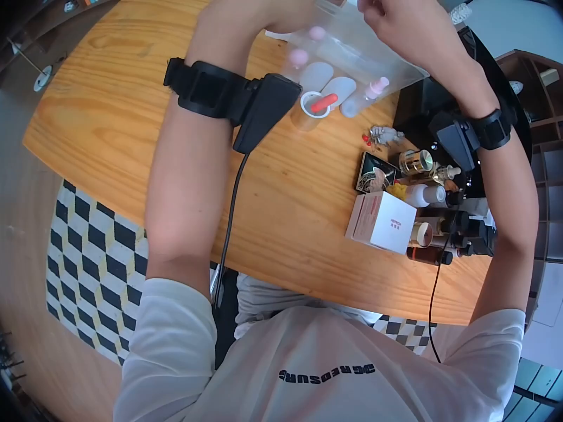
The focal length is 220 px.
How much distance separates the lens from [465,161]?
0.542ft

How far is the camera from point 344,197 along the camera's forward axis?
1.073 feet

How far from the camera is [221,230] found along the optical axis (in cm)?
28.8

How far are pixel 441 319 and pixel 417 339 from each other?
4.907 ft

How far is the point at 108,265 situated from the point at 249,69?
1195 millimetres

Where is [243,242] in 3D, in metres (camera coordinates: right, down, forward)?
(-0.053, 0.043, 0.295)

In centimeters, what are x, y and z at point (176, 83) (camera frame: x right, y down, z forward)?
(-7.3, -8.7, 11.6)

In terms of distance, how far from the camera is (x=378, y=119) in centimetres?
34.6

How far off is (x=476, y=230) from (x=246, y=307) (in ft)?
1.82

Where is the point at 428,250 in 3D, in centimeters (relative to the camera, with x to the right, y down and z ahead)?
(25.7, 7.1, 31.3)

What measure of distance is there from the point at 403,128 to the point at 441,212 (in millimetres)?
179

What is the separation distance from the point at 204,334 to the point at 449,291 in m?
0.54

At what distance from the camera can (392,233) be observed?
0.27 m

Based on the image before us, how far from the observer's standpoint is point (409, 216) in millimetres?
273

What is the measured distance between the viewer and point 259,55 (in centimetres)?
31.6

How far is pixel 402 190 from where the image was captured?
30.1 cm

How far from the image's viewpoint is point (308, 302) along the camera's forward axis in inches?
18.89
